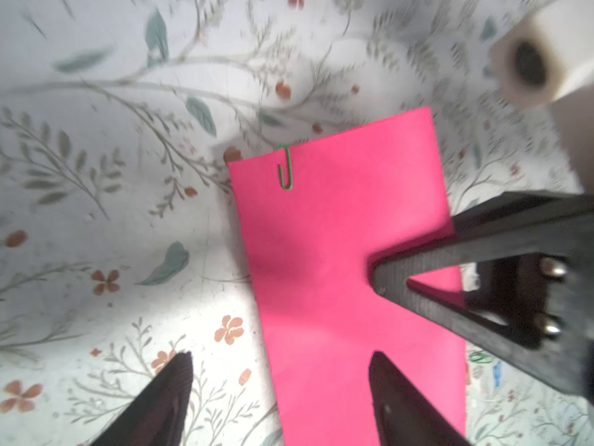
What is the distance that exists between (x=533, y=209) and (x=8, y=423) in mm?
230

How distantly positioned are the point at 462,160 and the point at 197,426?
0.284m

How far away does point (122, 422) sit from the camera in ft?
0.197

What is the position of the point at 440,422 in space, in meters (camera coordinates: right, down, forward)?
(0.036, 0.047, 0.066)

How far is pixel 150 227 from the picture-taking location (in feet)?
0.407

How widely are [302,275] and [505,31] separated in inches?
13.07

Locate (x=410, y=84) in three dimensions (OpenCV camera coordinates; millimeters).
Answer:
(91, -106, 212)

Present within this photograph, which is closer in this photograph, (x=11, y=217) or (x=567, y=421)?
(x=11, y=217)

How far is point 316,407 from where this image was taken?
14.4cm

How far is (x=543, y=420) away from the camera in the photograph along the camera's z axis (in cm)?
31.9

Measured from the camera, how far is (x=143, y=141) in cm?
12.2

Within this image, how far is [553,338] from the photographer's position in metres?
0.099

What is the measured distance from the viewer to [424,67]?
8.60 inches

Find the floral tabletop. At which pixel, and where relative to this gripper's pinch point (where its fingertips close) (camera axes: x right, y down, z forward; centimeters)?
[75, 155], offset (-9.7, -8.0, 1.4)

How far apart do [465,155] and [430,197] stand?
0.539 ft

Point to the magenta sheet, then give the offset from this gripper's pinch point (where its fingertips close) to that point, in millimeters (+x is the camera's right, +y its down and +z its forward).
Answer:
[326, 231], offset (21, -46, 26)

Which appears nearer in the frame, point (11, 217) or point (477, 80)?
point (11, 217)

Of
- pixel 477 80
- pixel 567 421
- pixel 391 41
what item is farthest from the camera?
pixel 567 421

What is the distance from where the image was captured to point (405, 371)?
0.456 ft
